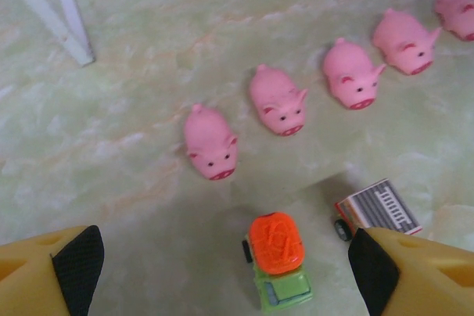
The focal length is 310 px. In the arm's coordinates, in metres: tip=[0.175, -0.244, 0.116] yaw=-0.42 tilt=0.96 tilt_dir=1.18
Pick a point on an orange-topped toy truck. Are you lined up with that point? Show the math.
Orange-topped toy truck: pixel (273, 245)
Spot straight below the gripper: (234, 250)
Gap right in the picture: about 0.020 m
Gap up in the picture: about -0.001 m
Picture right, in the arm's axes = (cos(yaw), sin(yaw)) = (cos(-0.42), sin(-0.42)) = (0.913, -0.408)
Picture up, in the arm's axes = (-sin(yaw), cos(yaw)) = (0.408, 0.913)
Move = gap right * picture right + gap up * picture up = 0.020 * (0.913, -0.408) + (-0.001) * (0.408, 0.913) = (0.018, -0.009) m
Target = tip + move = (0.175, -0.244) + (0.018, -0.009) = (0.193, -0.253) m
Distance to move = sqrt(0.018^2 + (-0.009)^2) = 0.02012 m
Lined up (within 0.02 m)? 0.02012 >= 0.02, so no
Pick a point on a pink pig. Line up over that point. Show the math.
Pink pig: pixel (278, 101)
Spot straight below the gripper: (234, 250)
Gap right in the picture: about 0.029 m
Gap up in the picture: about 0.087 m
Picture right, in the arm's axes = (cos(yaw), sin(yaw)) = (cos(-0.42), sin(-0.42)) = (0.913, -0.408)
Picture up, in the arm's axes = (-sin(yaw), cos(yaw)) = (0.408, 0.913)
Move = gap right * picture right + gap up * picture up = 0.029 * (0.913, -0.408) + 0.087 * (0.408, 0.913) = (0.062, 0.068) m
Target = tip + move = (0.175, -0.244) + (0.062, 0.068) = (0.237, -0.176) m
Distance to move = sqrt(0.062^2 + 0.068^2) = 0.092 m
Lined up already (within 0.02 m)? 0.092 >= 0.02, so no
